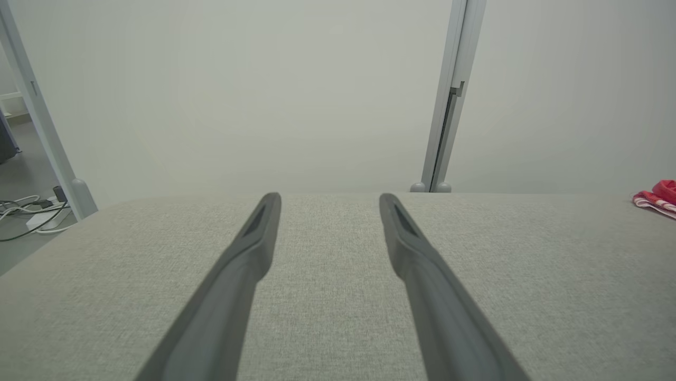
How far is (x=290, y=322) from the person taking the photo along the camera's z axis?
0.665 feet

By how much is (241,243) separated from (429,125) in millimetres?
638

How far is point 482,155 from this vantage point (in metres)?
0.674

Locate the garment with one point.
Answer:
(657, 198)

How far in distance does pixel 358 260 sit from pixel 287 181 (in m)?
0.489

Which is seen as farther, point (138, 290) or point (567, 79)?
point (567, 79)

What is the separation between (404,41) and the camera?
1.823ft

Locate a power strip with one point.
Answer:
[37,217]

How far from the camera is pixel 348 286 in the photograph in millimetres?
234

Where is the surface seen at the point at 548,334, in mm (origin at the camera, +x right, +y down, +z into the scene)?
(162, 116, 189)

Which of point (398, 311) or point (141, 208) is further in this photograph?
point (141, 208)

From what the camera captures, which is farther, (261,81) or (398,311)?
(261,81)

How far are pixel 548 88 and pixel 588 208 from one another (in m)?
0.369

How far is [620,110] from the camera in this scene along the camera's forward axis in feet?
1.994

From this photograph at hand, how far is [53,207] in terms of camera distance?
1.034 meters

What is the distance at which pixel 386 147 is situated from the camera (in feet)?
2.183

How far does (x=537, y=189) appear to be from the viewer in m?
0.711

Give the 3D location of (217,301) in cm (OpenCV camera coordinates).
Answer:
(-2.8, 2.9, 6.2)

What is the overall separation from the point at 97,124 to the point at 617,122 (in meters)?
1.335
